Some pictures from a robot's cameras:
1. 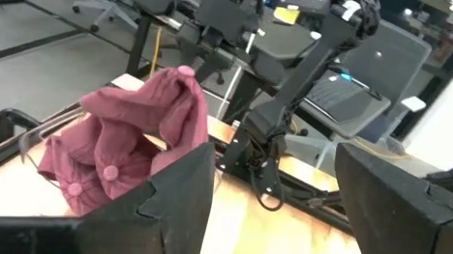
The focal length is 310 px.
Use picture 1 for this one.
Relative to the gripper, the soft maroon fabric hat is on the left.
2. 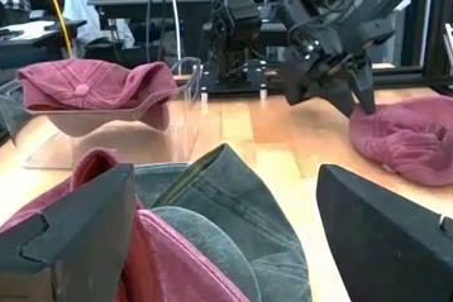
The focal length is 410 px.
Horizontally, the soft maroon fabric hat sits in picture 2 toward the right.
